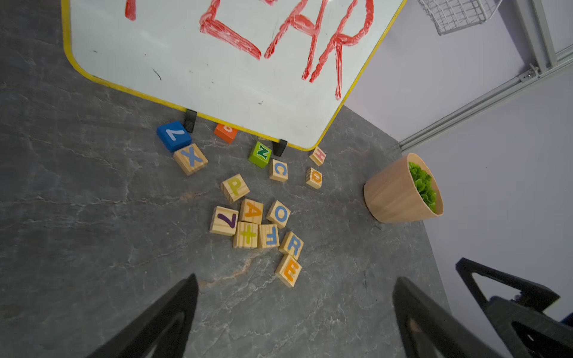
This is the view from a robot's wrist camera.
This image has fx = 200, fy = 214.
**Which direction, up or down in its own view, must the hand go to point right at the block at pixel (176, 138)?**
up

**Determine whether the whiteboard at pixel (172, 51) or the plant pot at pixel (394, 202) is closer to the gripper's fingertip.**
the whiteboard

**how far ahead along the gripper direction is the block at pixel (176, 138)
(Unit: cm)**
18.9 cm

**You're trying to reach the block at pixel (176, 138). Move left or right?**
left

